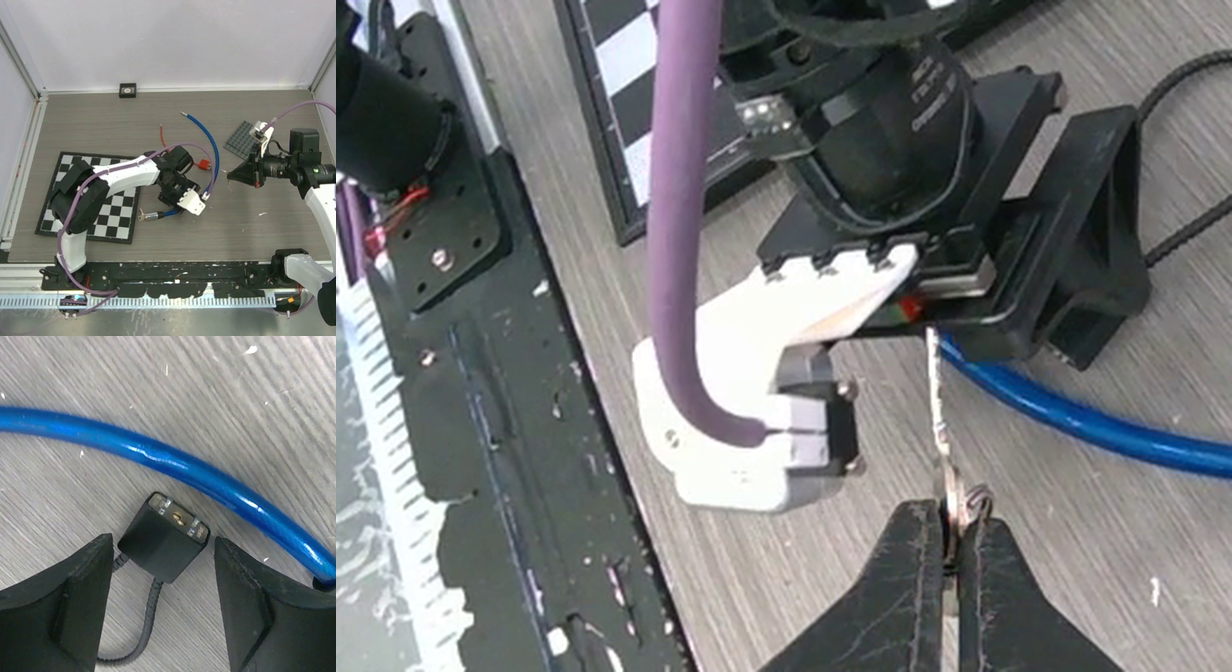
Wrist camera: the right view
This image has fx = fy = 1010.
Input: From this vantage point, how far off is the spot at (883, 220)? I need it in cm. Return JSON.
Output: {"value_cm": 27.4}
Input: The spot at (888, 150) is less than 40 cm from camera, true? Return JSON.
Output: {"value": true}
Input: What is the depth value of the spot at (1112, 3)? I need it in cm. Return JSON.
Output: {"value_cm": 41.9}
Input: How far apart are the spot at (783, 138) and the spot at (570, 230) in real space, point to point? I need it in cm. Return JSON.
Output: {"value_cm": 29.2}
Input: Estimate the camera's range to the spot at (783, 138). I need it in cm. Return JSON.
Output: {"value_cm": 27.2}
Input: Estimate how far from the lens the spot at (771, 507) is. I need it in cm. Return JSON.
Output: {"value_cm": 24.7}
